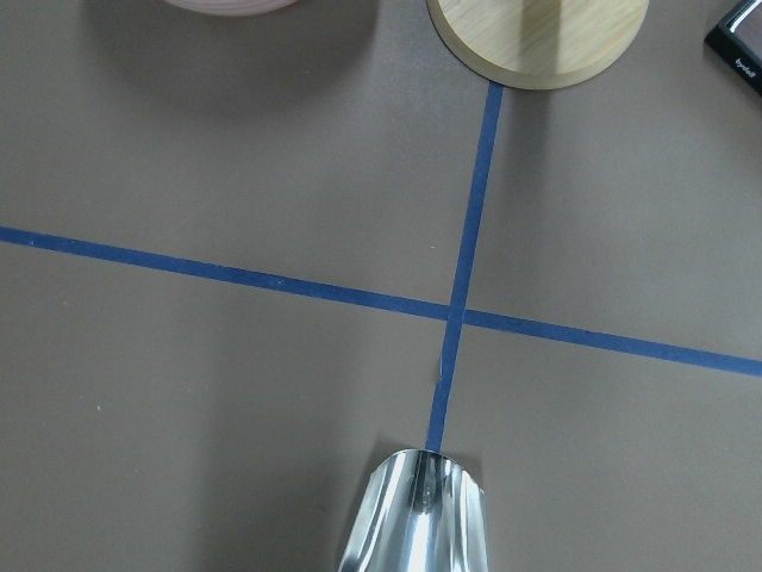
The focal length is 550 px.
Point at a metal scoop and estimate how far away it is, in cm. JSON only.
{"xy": [419, 523], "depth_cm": 33.4}
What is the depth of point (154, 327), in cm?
36.6
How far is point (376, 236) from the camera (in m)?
0.368
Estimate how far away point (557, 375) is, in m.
0.360
